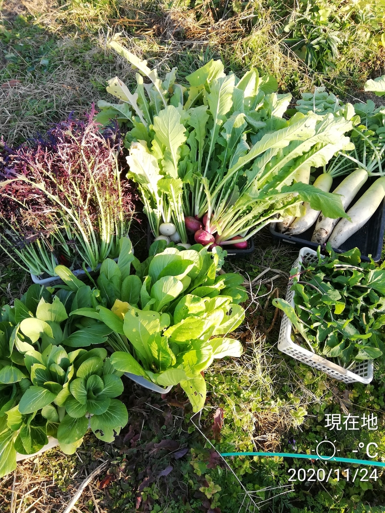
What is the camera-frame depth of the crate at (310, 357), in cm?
99.6
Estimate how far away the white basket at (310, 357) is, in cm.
99.6
